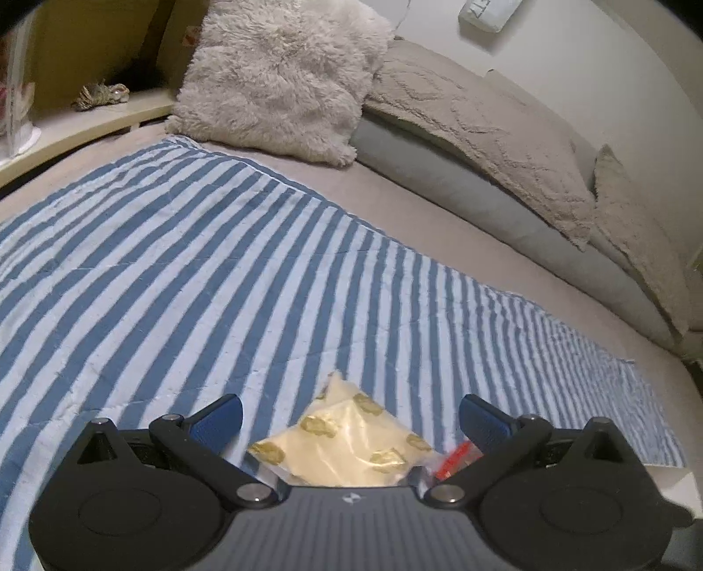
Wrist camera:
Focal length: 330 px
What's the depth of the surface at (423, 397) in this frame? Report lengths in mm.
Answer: 249 millimetres
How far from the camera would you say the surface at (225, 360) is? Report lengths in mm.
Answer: 186 millimetres
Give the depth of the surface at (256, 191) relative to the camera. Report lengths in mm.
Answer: 326 millimetres
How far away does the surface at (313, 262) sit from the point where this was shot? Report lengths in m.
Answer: 0.303 metres
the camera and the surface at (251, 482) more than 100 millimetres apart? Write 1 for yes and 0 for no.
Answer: 0
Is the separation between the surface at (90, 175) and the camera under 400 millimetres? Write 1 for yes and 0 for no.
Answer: 1
